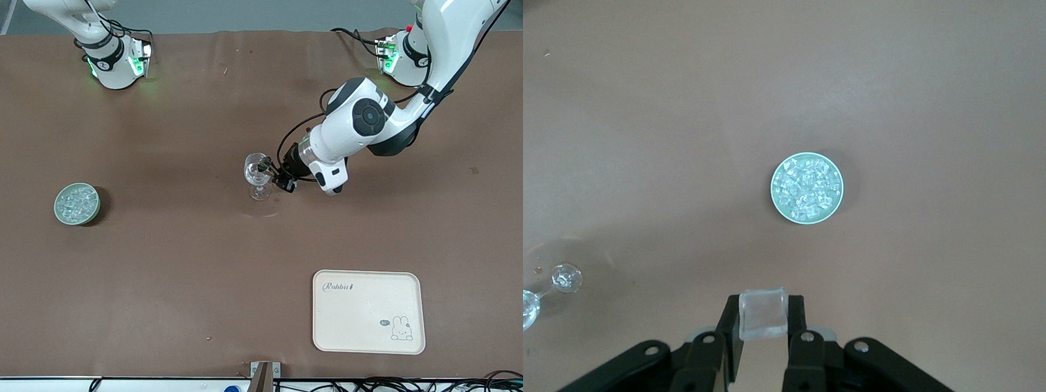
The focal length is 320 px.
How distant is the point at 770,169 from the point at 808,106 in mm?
143

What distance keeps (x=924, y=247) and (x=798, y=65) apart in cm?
44.5

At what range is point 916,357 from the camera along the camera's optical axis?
699mm

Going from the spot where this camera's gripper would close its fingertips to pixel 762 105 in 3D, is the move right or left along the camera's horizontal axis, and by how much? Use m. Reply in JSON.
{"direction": "left", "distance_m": 0.034}

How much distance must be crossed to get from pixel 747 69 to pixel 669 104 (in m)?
0.167

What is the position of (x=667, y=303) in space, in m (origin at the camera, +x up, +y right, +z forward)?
(-0.232, -0.260, 0.687)

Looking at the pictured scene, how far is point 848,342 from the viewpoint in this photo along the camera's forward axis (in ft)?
0.362

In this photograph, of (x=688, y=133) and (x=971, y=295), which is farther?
(x=971, y=295)

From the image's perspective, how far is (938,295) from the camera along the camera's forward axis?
2.200 feet

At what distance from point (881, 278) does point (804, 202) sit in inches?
9.45

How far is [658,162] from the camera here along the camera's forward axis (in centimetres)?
63.3

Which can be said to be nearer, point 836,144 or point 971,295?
point 836,144

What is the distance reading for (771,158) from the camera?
62.7 cm

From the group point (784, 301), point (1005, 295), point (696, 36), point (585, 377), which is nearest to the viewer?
point (585, 377)

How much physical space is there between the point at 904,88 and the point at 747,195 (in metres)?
0.370

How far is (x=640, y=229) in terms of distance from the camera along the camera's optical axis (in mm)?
658

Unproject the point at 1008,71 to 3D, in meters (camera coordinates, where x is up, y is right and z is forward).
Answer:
(0.237, 0.418, 0.588)

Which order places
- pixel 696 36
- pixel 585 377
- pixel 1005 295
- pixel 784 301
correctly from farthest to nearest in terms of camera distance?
pixel 1005 295 → pixel 696 36 → pixel 784 301 → pixel 585 377

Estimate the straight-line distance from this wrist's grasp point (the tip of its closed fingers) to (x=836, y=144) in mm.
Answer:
496

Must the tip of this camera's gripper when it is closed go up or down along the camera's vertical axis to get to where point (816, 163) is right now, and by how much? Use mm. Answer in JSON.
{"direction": "up", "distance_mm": 123}

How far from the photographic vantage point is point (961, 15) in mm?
574

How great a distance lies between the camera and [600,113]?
619mm

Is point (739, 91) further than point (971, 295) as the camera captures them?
No

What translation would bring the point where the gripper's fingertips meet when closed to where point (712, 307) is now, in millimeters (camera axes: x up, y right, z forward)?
(-180, -149, 522)

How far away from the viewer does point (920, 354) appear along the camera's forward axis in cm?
69.7

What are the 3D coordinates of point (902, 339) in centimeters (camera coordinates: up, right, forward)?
(-31.3, 25.6, 69.1)

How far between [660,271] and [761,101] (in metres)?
0.413
